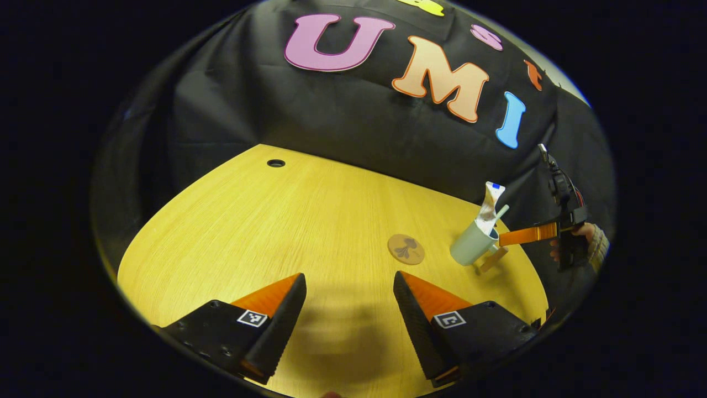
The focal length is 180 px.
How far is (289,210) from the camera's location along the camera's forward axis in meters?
0.32

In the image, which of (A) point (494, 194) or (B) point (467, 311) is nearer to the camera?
(B) point (467, 311)

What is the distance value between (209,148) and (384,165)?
0.62 meters

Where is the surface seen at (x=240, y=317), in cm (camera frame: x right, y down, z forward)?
(-6.0, 6.9, 5.9)

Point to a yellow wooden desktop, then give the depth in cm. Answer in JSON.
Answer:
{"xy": [265, 232], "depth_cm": 25.6}

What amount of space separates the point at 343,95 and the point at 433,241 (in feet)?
1.67

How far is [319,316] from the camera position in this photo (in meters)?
0.17

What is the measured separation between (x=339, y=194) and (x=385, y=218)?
12.6 cm

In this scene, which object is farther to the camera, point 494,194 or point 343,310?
point 494,194

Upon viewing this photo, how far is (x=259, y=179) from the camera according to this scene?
0.36 meters

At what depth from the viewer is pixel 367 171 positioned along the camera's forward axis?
580 mm

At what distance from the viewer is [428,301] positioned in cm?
9.3

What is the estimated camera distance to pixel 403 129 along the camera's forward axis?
499 mm

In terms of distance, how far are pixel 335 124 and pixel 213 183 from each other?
391mm

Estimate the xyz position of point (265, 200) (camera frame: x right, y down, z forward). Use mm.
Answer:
(-171, -4, 316)

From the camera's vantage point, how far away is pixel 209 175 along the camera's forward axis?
0.31m

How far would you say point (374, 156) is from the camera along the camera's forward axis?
56.3 cm

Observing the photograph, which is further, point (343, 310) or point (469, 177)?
point (469, 177)
